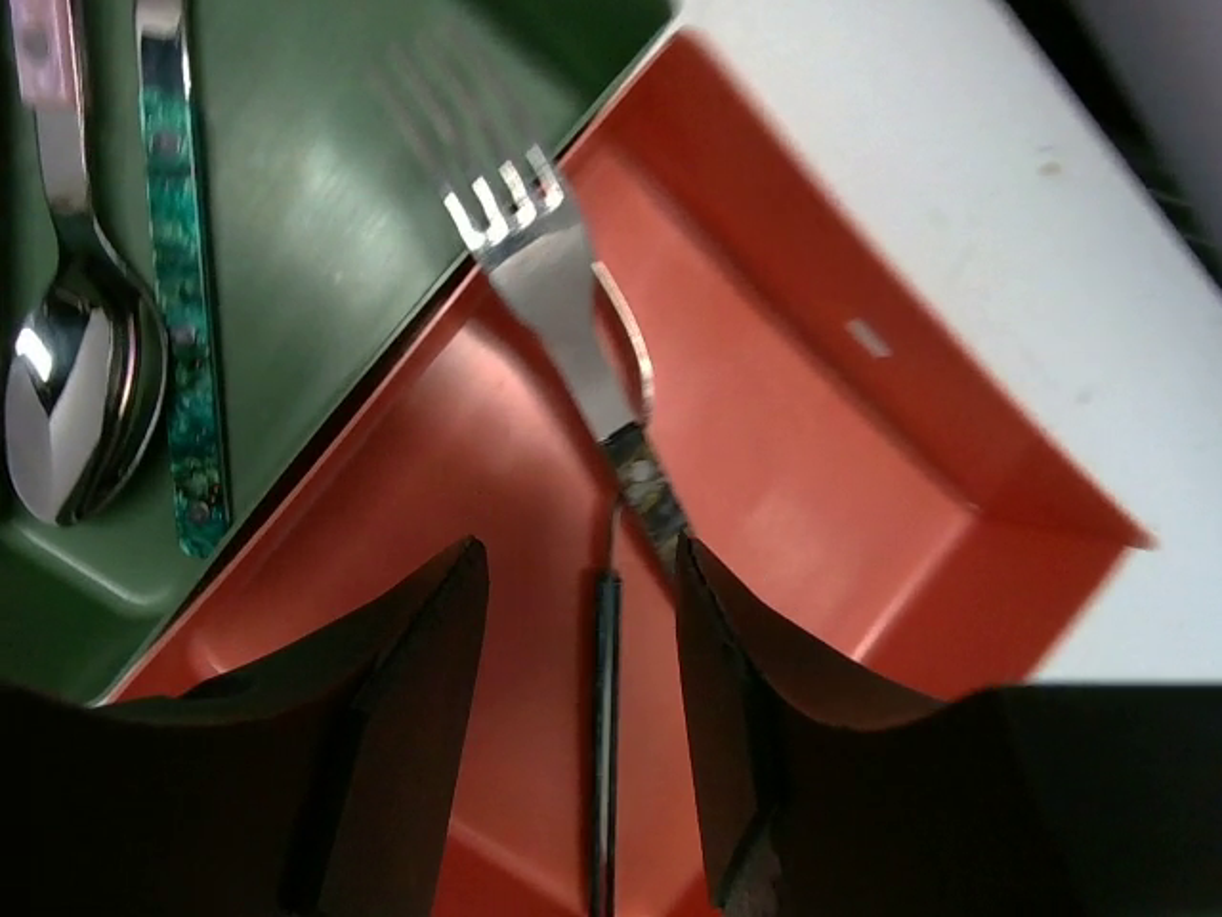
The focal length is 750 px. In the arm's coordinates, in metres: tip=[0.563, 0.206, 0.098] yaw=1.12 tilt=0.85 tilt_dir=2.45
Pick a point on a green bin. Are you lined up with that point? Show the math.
Green bin: pixel (363, 211)
Going straight down, the gripper lands at: (525, 506)
Offset right in the image ~ -0.045 m
Offset up in the image ~ 0.083 m
Image right, in the arm's axes = (cos(yaw), sin(yaw)) = (cos(1.12), sin(1.12)) = (0.436, 0.900)
Image up, in the arm's axes = (-sin(yaw), cos(yaw)) = (-0.900, 0.436)
Move = offset right * image right + offset up * image up = -0.045 * (0.436, 0.900) + 0.083 * (-0.900, 0.436) = (-0.094, -0.004) m
New position = tip + move = (0.563, 0.206) + (-0.094, -0.004) = (0.469, 0.202) m
Distance to move = sqrt((-0.094)**2 + (-0.004)**2) = 0.094 m
Lined up (within 0.02 m)? 0.094 >= 0.02, so no
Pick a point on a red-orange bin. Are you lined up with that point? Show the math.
Red-orange bin: pixel (860, 459)
Going straight down, the gripper lands at: (525, 506)
Offset right in the image ~ 0.113 m
Offset up in the image ~ 0.012 m
Image right, in the arm's axes = (cos(yaw), sin(yaw)) = (cos(1.12), sin(1.12)) = (0.436, 0.900)
Image up, in the arm's axes = (-sin(yaw), cos(yaw)) = (-0.900, 0.436)
Move = offset right * image right + offset up * image up = 0.113 * (0.436, 0.900) + 0.012 * (-0.900, 0.436) = (0.038, 0.107) m
New position = tip + move = (0.563, 0.206) + (0.038, 0.107) = (0.601, 0.313) m
Distance to move = sqrt(0.038**2 + 0.107**2) = 0.114 m
Lined up (within 0.02 m)? 0.114 >= 0.02, so no
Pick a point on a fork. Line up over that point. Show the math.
Fork: pixel (564, 316)
Going straight down, the gripper lands at: (525, 506)
Offset right in the image ~ 0.002 m
Offset up in the image ~ 0.050 m
Image right, in the arm's axes = (cos(yaw), sin(yaw)) = (cos(1.12), sin(1.12)) = (0.436, 0.900)
Image up, in the arm's axes = (-sin(yaw), cos(yaw)) = (-0.900, 0.436)
Move = offset right * image right + offset up * image up = 0.002 * (0.436, 0.900) + 0.050 * (-0.900, 0.436) = (-0.044, 0.024) m
New position = tip + move = (0.563, 0.206) + (-0.044, 0.024) = (0.519, 0.230) m
Distance to move = sqrt((-0.044)**2 + 0.024**2) = 0.050 m
Already lined up (within 0.02 m)? 0.050 >= 0.02, so no
